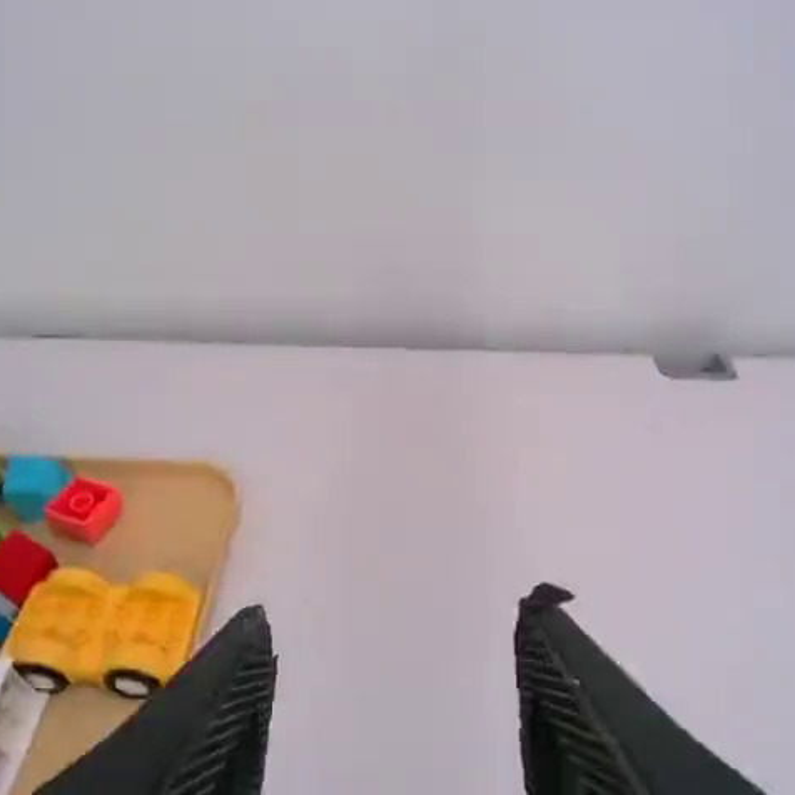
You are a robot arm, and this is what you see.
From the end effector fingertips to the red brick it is 35.4 cm.
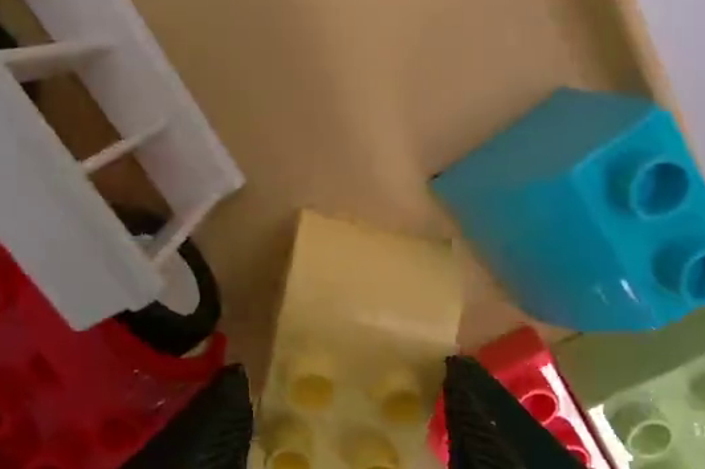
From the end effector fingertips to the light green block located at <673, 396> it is 6.2 cm.
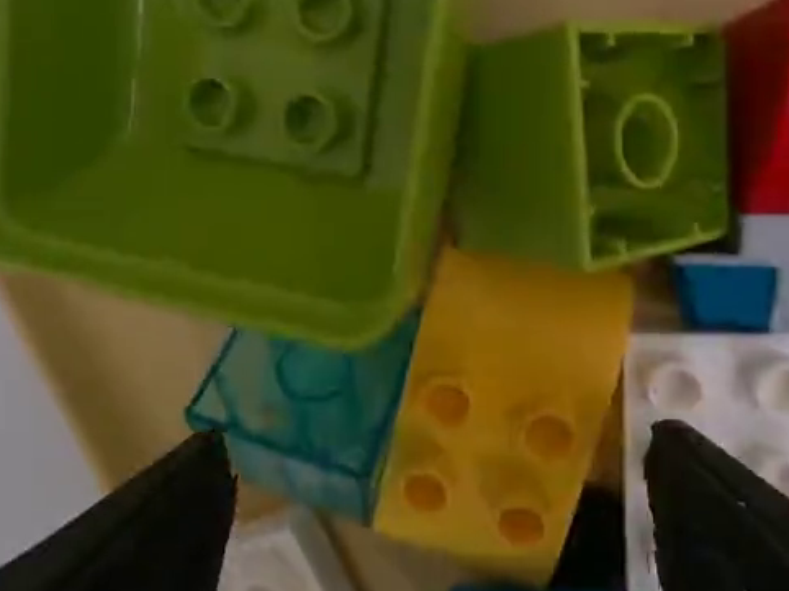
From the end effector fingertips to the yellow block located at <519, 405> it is 1.8 cm.
